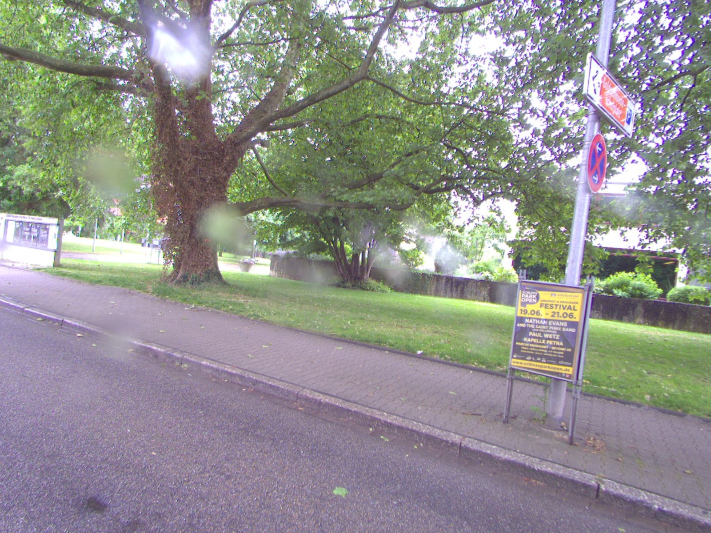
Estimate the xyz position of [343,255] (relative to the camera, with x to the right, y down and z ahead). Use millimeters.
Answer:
(-748, -651, 26651)

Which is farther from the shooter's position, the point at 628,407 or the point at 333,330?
the point at 333,330

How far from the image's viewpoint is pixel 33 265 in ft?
52.5

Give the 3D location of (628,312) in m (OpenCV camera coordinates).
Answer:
(13.76, 2.27, 22.80)

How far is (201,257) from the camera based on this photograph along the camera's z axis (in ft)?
43.3

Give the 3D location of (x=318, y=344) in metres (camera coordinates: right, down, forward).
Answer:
(-0.67, 1.37, 7.97)

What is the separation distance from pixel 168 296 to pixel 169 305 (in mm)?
699

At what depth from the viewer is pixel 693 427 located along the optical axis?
5.52 meters

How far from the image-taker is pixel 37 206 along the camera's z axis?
28.8 m

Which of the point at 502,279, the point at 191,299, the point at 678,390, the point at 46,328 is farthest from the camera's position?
the point at 502,279

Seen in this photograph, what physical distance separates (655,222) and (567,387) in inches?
439

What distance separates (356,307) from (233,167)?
231 inches

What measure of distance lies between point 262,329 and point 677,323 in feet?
72.6

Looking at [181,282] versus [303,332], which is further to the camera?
[181,282]

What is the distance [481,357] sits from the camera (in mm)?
7567

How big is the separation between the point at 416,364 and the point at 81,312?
21.6 feet

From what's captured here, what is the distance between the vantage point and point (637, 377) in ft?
24.3

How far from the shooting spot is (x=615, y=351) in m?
10.9

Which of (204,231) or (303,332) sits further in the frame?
(204,231)

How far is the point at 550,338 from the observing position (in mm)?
4568

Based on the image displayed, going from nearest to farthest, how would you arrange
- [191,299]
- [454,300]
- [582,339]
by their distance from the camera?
[582,339], [191,299], [454,300]

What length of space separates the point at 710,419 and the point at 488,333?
542 cm

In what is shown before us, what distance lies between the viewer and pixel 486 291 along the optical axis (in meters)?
25.3
